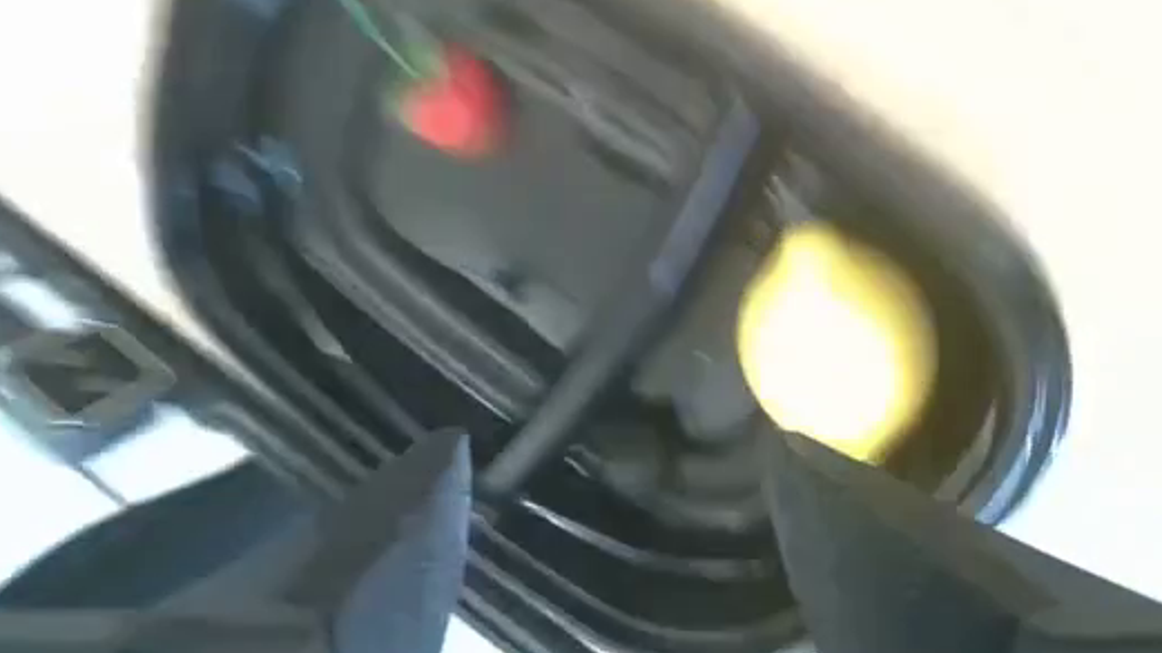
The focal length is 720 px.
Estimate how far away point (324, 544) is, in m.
0.07
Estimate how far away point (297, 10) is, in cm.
19.5
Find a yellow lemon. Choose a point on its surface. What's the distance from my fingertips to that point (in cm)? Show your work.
Where the fingertips would meet: at (633, 460), depth ≈ 10.9 cm
Yellow lemon: at (835, 317), depth ≈ 15.6 cm
Ahead = object depth − fingertip depth = 15.6 − 10.9 = 4.7 cm
Right of the fingertips ≈ 4.8 cm
Down from the fingertips ≈ -2.3 cm
Straight-line distance = √(ahead² + right² + down²) = √(4.7² + 4.8² + (-2.3)²) = 7.1 cm
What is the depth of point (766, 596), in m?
0.20
